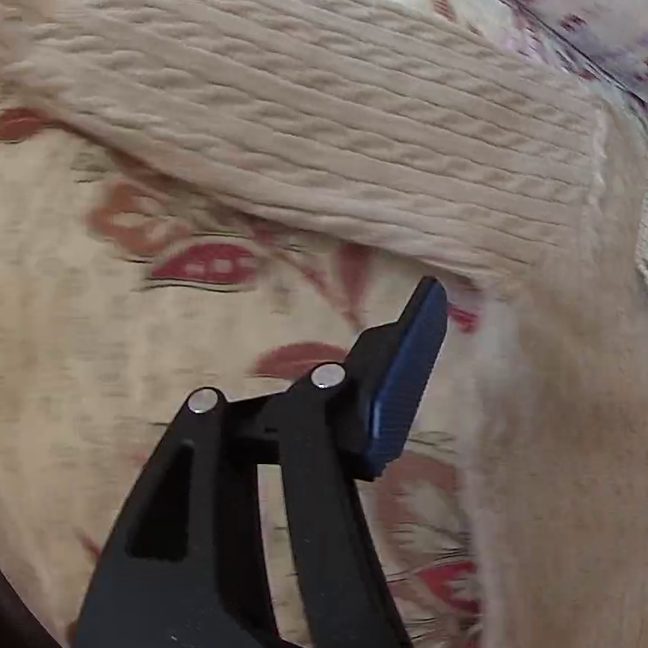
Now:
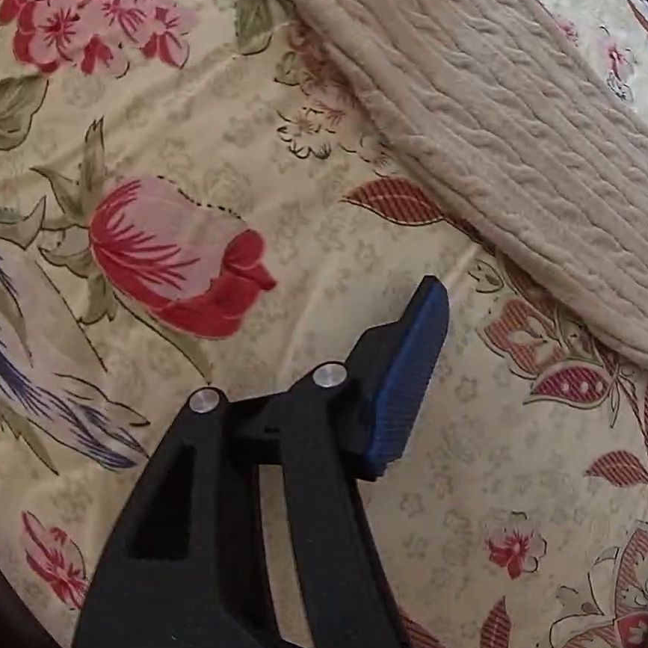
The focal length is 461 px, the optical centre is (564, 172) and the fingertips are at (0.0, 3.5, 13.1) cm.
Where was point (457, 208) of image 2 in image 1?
[67, 117]
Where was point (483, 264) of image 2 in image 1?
[86, 155]
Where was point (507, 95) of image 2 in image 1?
out of view
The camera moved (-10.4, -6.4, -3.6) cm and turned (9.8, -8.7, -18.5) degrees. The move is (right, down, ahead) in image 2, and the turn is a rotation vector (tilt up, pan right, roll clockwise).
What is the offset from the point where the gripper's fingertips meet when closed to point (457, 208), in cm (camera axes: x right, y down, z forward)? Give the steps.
Match in image 1: (67, 117)
Lens distortion: too large to triangulate
Depth ≈ 14.2 cm
Right of the camera = (x - centre x) · depth / focal length = (457 - 564) · 14.2 / 461 = -3.3 cm
Down from the camera = (y - centre y) · depth / focal length = (208 - 172) · 14.2 / 461 = 1.1 cm
From the fingertips = (right, down, depth) - fingertips = (-3.3, 1.1, 14.2) - (0.0, 3.5, 13.1) = (-3.3, -2.4, 1.1) cm
Between the fingers? no
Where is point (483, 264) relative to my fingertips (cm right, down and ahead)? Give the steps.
Match in image 1: (86, 155)
Lens distortion: too large to triangulate
Depth ≈ 14.6 cm
Right of the camera = (x - centre x) · depth / focal length = (483 - 564) · 14.6 / 461 = -2.6 cm
Down from the camera = (y - centre y) · depth / focal length = (264 - 172) · 14.6 / 461 = 2.9 cm
From the fingertips = (right, down, depth) - fingertips = (-2.6, 2.9, 14.6) - (0.0, 3.5, 13.1) = (-2.6, -0.6, 1.5) cm
Between the fingers? no
